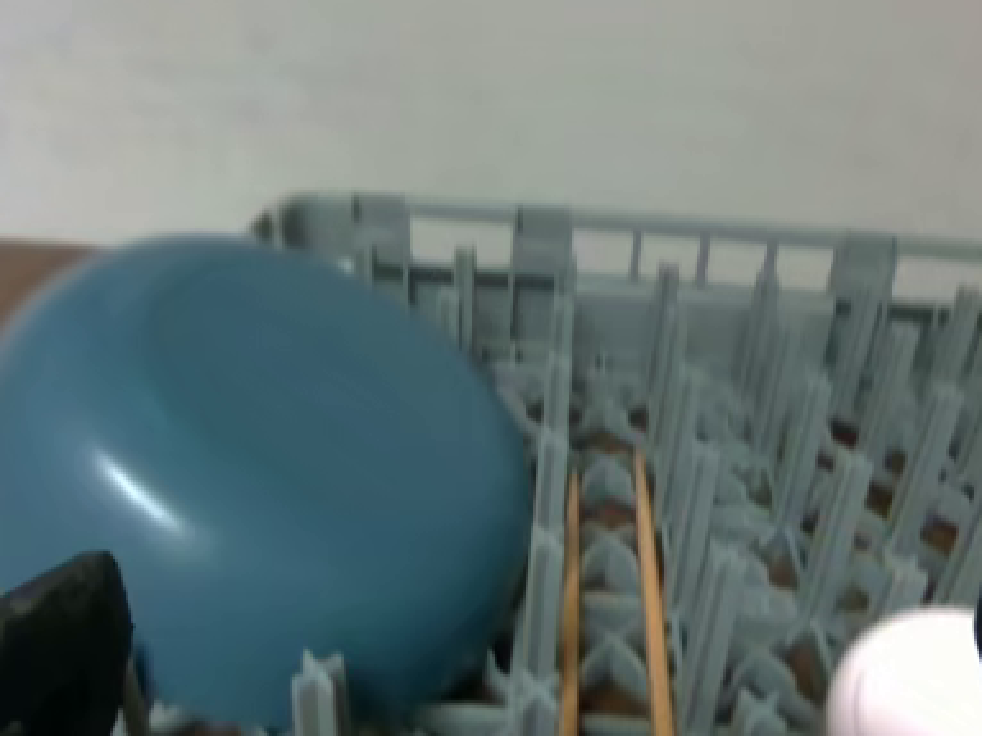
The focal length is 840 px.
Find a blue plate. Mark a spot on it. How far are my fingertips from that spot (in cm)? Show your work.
Where the fingertips would meet: pixel (554, 622), depth ≈ 9.5 cm
Blue plate: pixel (224, 424), depth ≈ 23.7 cm
Ahead = object depth − fingertip depth = 23.7 − 9.5 = 14.2 cm
Right of the fingertips ≈ -9.4 cm
Down from the fingertips ≈ -0.4 cm
Straight-line distance = √(ahead² + right² + down²) = √(14.2² + (-9.4)² + (-0.4)²) = 17.0 cm
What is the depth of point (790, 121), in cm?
58.4
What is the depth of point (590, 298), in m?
0.492
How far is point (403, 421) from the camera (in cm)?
28.1
